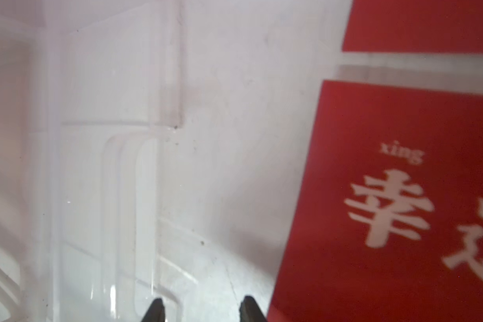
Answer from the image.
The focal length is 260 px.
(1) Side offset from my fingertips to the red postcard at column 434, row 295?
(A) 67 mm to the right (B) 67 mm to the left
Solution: A
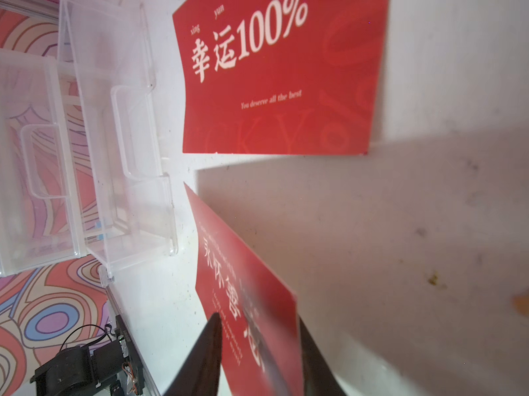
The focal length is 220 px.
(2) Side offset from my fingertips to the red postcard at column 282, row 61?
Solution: 11 mm to the right.
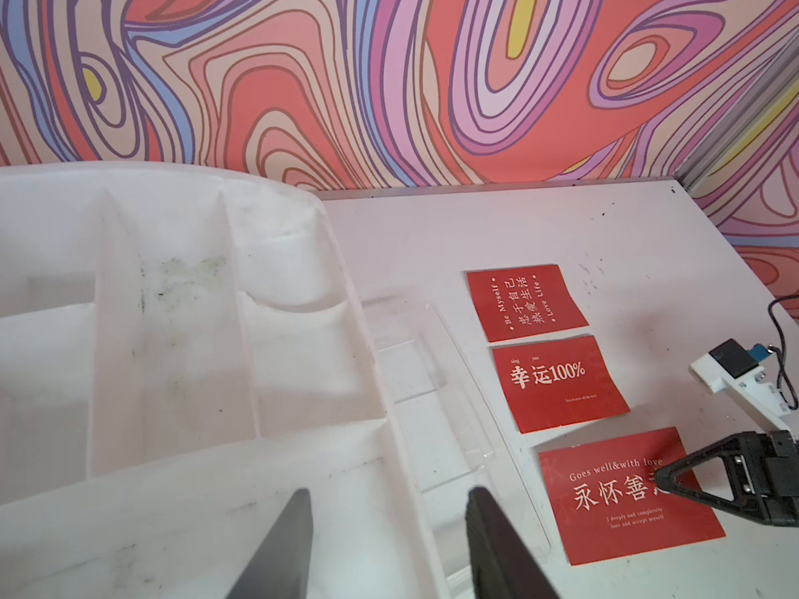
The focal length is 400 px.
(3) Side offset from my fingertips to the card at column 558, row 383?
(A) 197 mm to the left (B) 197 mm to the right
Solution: B
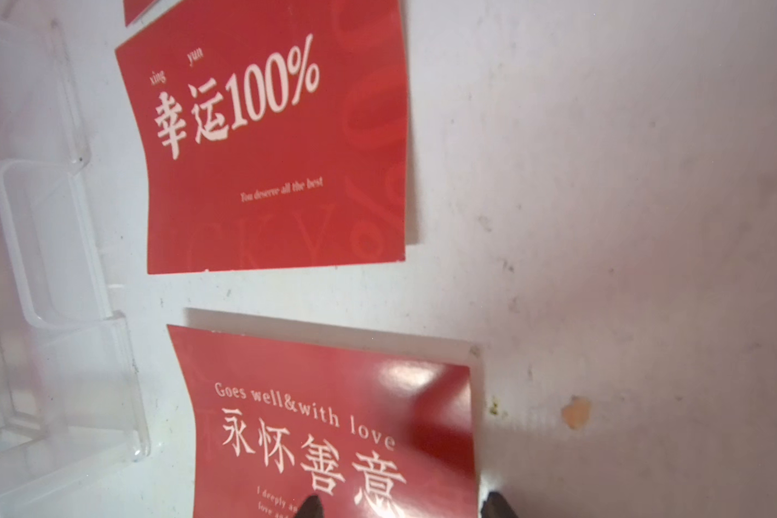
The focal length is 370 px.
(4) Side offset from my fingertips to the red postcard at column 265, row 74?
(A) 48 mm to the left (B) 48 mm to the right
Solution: A
